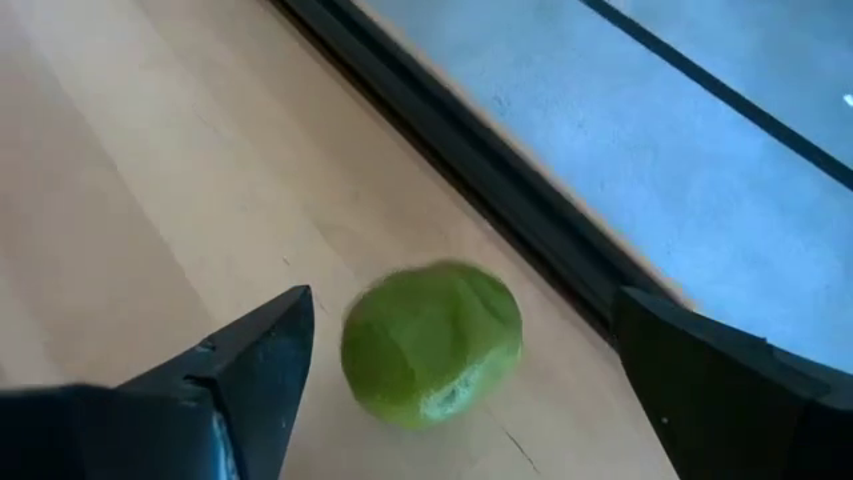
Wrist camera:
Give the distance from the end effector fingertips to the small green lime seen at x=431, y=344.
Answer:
1.2 cm
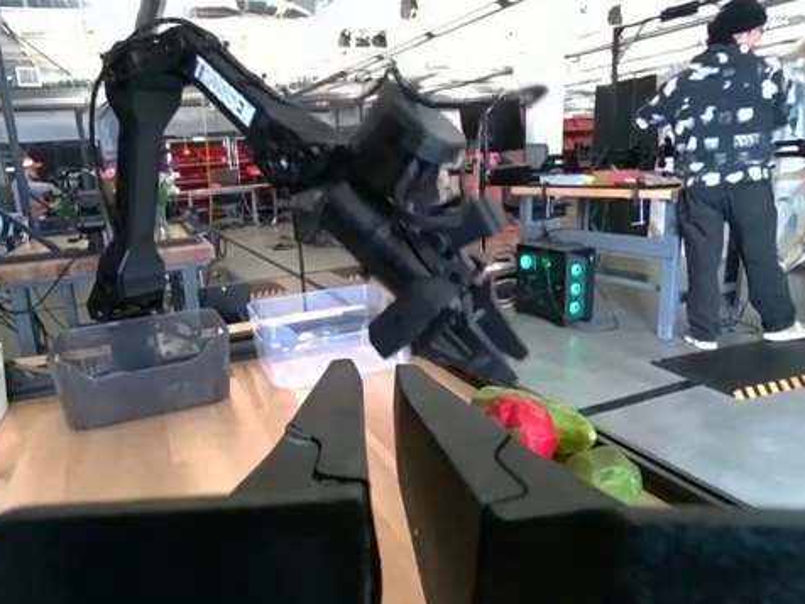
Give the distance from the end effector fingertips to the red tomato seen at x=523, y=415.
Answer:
36.1 cm
